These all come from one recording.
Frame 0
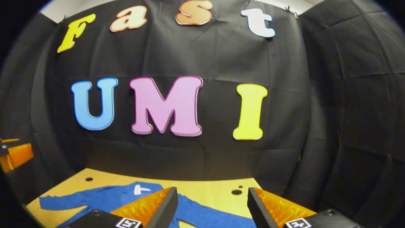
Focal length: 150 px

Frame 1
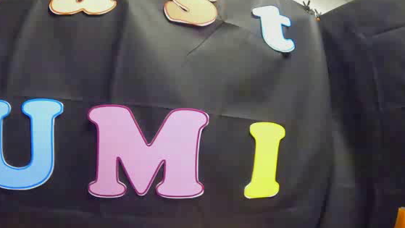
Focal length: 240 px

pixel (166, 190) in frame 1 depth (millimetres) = 633
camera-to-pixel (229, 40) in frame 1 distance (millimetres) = 739
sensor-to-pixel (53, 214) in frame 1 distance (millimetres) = 529
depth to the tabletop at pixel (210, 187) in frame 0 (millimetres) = 698
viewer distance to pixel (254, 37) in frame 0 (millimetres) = 689
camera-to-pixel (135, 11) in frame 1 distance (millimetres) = 653
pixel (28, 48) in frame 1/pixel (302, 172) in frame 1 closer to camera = pixel (28, 48) in frame 1
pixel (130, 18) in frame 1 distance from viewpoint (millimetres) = 647
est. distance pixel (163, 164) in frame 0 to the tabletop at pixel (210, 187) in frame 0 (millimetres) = 287
